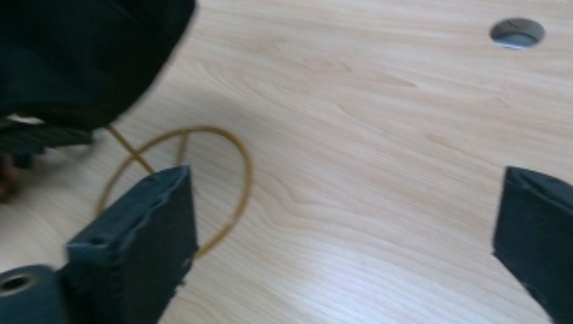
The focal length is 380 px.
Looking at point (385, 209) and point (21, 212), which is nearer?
point (385, 209)

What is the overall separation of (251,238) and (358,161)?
0.114 meters

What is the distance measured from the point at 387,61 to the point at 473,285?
247mm

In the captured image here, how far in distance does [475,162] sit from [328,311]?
166 mm

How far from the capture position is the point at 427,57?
0.383 meters

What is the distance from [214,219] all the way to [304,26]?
277 millimetres

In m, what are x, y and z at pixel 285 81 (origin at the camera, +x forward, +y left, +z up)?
(0.422, 0.000, 0.090)

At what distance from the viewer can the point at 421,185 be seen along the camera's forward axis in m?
0.299

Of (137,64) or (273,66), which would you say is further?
(273,66)

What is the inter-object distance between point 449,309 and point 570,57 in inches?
10.45

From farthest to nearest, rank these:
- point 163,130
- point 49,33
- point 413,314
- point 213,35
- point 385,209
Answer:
point 213,35 → point 163,130 → point 385,209 → point 413,314 → point 49,33

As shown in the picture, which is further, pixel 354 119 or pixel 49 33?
pixel 354 119

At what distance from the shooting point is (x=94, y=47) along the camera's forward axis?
0.179 meters

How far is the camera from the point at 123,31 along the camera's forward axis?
0.186 meters

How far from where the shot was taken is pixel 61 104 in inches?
7.10

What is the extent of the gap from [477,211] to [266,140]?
20.2cm

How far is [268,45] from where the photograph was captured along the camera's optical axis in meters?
0.474

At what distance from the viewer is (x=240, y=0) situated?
560 millimetres

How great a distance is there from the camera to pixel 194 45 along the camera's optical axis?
1.713ft

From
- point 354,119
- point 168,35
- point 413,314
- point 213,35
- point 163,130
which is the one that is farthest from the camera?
point 213,35

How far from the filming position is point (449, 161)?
0.998 ft

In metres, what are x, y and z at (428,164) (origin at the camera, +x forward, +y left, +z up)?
(0.308, -0.120, -0.002)

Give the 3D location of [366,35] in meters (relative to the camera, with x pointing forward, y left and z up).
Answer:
(0.434, -0.095, 0.149)
